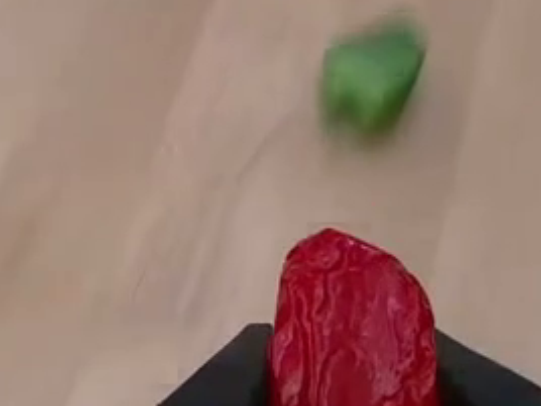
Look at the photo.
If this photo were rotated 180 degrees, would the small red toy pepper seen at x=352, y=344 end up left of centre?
yes
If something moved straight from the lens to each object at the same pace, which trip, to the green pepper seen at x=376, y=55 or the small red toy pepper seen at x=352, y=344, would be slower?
the green pepper
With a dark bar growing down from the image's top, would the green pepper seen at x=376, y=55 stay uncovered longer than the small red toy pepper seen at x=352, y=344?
no
